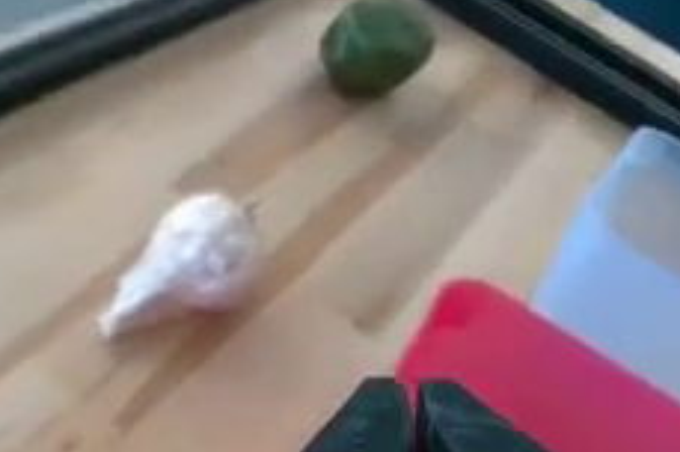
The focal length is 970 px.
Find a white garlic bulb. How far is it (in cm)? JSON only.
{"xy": [194, 269], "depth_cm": 34.9}
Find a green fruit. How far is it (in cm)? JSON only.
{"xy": [378, 40], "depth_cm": 52.2}
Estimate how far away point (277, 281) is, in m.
0.403
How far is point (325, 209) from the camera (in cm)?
45.1
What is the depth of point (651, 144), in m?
0.490
